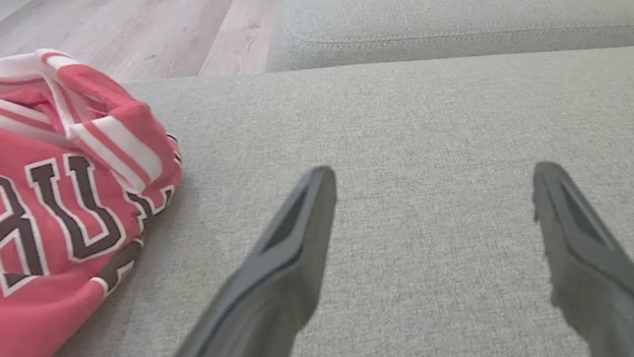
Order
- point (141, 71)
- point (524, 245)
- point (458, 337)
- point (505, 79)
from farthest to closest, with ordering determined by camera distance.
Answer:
point (141, 71), point (505, 79), point (524, 245), point (458, 337)

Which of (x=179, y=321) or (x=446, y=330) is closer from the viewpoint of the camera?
(x=446, y=330)

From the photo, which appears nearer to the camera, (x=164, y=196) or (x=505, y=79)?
(x=164, y=196)

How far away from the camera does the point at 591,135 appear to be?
291 mm

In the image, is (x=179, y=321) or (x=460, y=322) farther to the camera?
(x=179, y=321)

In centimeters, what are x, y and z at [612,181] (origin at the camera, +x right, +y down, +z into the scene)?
(16.6, 0.3, 25.6)

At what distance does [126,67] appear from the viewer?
1403mm

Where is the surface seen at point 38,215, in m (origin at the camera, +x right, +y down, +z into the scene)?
(-0.118, 0.015, 0.245)

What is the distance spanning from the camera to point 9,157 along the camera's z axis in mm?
255

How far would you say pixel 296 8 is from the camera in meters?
0.673

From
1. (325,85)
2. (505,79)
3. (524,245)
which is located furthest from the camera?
(325,85)

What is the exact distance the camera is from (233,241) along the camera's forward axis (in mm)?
270

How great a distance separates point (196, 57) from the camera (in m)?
1.432

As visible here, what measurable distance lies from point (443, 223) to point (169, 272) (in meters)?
0.136

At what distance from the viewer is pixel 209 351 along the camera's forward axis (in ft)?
0.238

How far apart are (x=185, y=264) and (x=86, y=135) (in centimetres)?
7.7

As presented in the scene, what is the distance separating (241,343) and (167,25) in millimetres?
1711

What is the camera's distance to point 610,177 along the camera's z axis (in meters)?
0.259

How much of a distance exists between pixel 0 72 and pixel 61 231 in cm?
9.0

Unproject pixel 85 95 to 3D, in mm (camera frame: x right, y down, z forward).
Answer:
(-101, -38, 244)

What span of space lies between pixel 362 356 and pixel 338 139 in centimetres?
15.8

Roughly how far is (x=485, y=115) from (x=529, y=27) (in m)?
0.312

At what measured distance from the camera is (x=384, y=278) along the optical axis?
23.5cm
